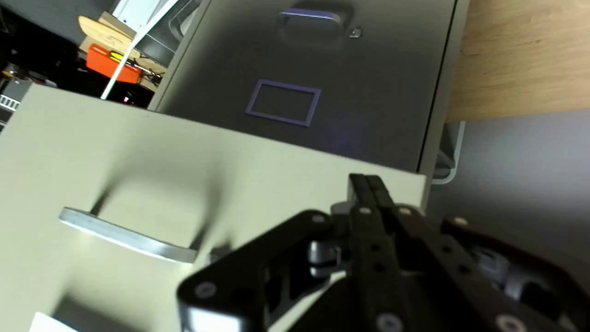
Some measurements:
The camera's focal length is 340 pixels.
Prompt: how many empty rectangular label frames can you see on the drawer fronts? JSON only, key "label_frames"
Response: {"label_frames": 1}

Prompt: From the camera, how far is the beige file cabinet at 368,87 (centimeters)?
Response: 45.2 cm

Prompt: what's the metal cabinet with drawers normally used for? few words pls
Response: storing files or office supplies

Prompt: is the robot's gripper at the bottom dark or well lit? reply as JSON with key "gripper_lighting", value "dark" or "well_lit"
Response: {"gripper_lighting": "dark"}

